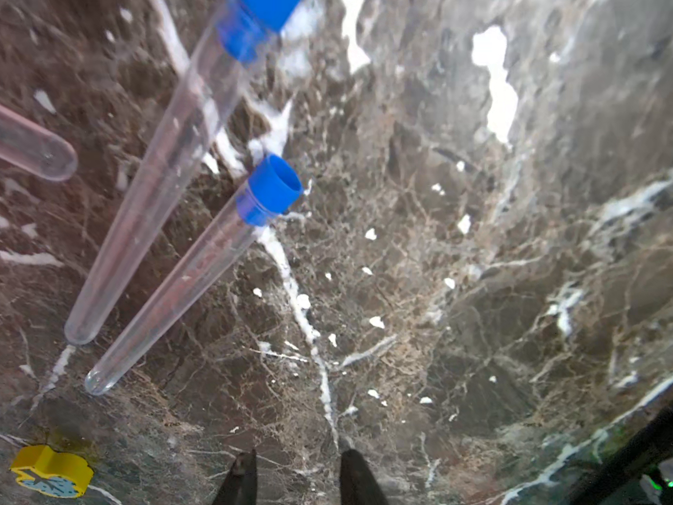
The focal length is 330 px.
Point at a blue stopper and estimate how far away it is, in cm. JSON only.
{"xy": [271, 189], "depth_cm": 10.6}
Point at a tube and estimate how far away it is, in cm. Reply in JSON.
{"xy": [249, 18], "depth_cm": 8.6}
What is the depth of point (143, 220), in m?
0.118
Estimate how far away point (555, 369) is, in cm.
16.7
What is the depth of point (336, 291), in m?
0.142
